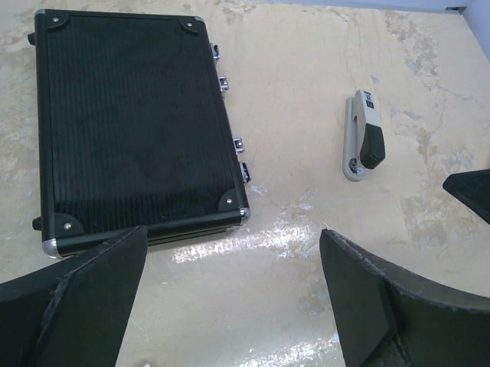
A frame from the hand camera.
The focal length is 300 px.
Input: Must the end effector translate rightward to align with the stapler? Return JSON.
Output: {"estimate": true}
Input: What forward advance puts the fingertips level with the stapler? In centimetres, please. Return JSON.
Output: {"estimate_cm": 26.3}
